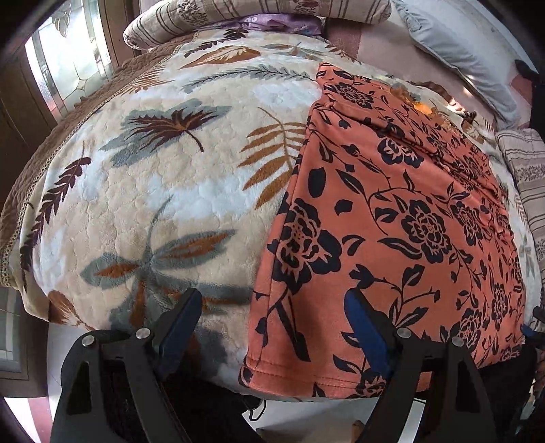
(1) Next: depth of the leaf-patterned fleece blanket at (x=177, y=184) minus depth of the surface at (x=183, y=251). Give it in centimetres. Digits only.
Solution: 2.3
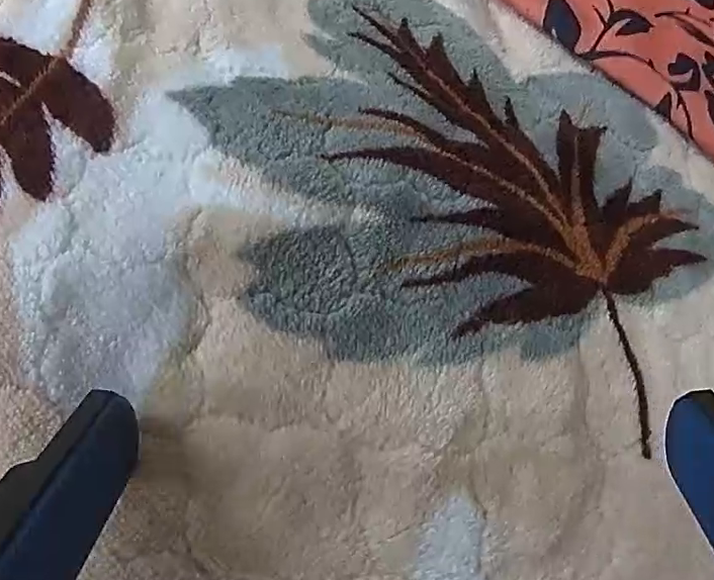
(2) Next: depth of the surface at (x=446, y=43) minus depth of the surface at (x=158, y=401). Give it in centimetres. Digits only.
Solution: 5.1
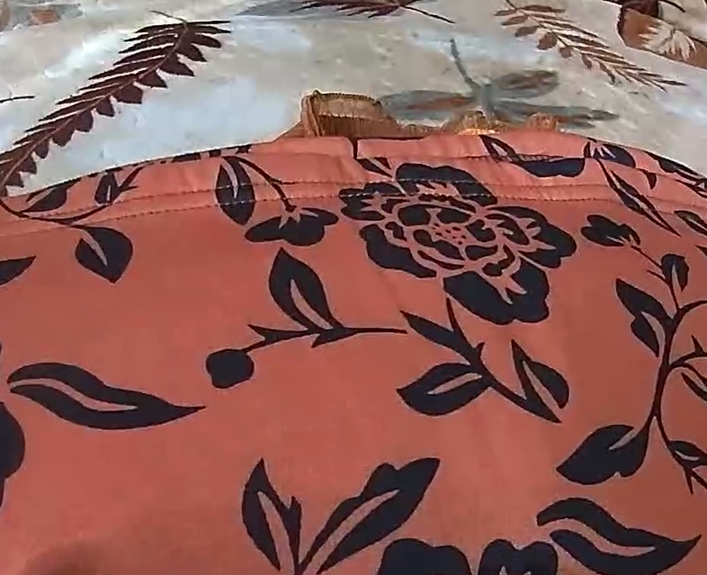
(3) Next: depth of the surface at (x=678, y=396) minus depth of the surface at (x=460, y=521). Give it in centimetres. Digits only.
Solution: 3.5
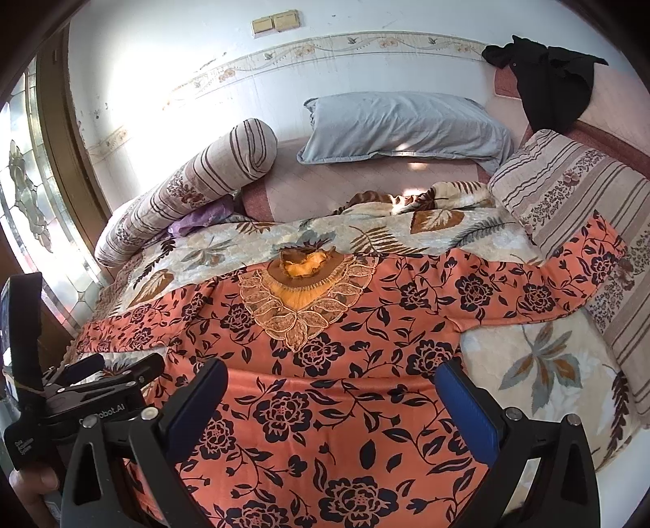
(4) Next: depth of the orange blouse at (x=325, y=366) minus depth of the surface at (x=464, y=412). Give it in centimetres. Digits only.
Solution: 25.0
